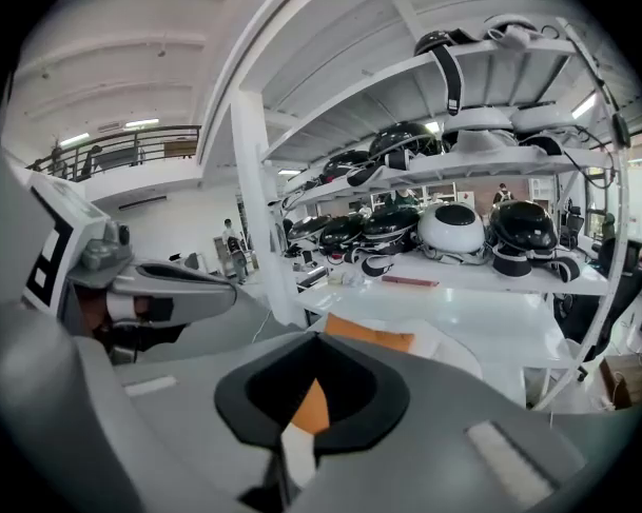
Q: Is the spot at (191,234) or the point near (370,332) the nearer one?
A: point near (370,332)
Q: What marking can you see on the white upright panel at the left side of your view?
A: It has bold black blocky markings on a white background.
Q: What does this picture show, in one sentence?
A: It shows a wide-angle view of a bright white workshop-like room, with shelves of black and white helmet-like devices behind grey machine parts in the foreground.
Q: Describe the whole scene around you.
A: I'm in a bright, white indoor space that looks like a workshop or lab, with a railed upper level at the back left. On the right, a white shelving unit holds rows of rounded black and white helmet-like devices with straps, above a glossy white work surface. Grey machine parts fill the foreground, with a black angular piece and something orange and white near the centre, and a few people are in the background.
